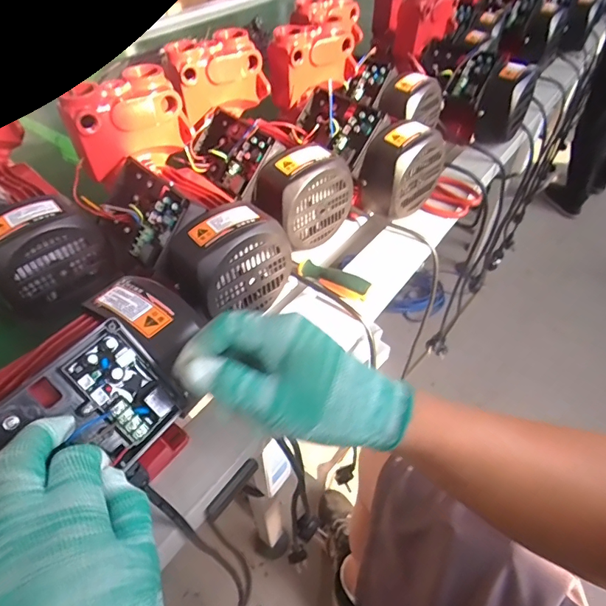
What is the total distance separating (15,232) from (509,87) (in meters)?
0.739

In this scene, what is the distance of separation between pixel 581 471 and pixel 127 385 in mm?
315

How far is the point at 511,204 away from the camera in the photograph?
1.302m

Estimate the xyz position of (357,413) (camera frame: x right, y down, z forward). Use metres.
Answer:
(0.034, 0.069, 0.267)

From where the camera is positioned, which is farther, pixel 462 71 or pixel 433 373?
pixel 433 373

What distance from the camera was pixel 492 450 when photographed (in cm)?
28.7

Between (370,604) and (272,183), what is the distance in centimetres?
53.4

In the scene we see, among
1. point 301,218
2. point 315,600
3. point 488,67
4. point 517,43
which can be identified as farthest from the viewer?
point 517,43

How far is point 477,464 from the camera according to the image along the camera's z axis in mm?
286

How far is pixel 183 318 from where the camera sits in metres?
0.345

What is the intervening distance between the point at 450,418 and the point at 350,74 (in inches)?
21.52

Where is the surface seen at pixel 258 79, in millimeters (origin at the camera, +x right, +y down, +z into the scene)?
(-59, -297, 571)

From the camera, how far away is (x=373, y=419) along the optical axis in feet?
0.883

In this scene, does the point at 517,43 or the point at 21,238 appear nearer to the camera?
the point at 21,238

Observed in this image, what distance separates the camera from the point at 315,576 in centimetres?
93.6

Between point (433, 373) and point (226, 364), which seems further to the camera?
point (433, 373)

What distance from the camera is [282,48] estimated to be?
54.6cm

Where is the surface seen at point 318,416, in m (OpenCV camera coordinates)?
(0.009, 0.070, 0.263)

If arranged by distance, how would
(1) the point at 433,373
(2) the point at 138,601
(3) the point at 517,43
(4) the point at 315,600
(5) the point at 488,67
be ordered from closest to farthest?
(2) the point at 138,601 → (5) the point at 488,67 → (4) the point at 315,600 → (3) the point at 517,43 → (1) the point at 433,373

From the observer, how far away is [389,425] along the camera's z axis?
0.270 m

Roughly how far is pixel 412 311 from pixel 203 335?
1.230 m

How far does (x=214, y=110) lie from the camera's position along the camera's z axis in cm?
54.4

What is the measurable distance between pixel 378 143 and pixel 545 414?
1221 mm
